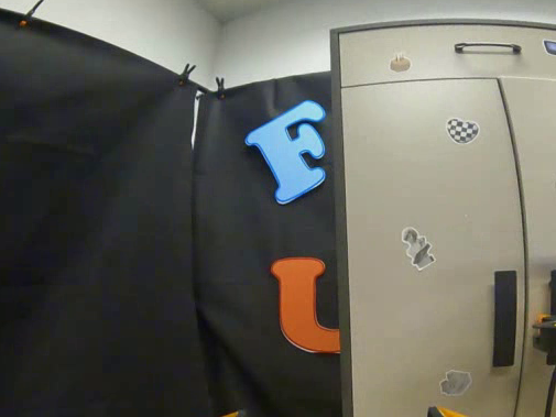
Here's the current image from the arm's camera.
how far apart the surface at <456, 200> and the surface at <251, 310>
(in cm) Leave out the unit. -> 70.2
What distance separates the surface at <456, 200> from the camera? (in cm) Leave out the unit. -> 43.4
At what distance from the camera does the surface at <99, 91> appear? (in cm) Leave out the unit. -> 85.9
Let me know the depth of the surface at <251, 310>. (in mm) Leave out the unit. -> 957
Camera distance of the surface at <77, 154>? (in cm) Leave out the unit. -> 79.2
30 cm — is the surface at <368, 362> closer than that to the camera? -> Nope.
